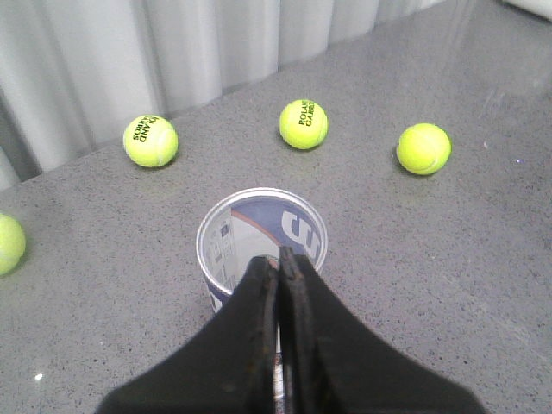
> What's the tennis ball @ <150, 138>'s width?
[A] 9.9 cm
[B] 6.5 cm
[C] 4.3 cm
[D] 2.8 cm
[B] 6.5 cm
